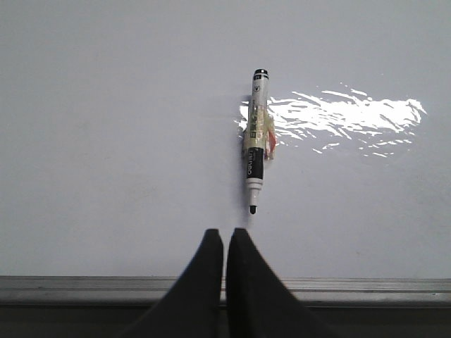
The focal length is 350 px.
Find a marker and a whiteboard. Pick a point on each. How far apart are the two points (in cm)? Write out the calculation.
Marker: pixel (256, 132), depth: about 30.7 cm
Whiteboard: pixel (124, 94), depth: about 34.6 cm
Difference in the image plane: about 13.3 cm
Depth difference = 34.6 - 30.7 = 3.9 cm
Straight-line distance = sqrt(difference in the image plane^2 + depth difference^2) = sqrt(13.3^2 + 3.9^2) = 13.9 cm
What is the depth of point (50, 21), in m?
0.375
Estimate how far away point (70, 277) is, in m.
0.280
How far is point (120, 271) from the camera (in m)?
0.284
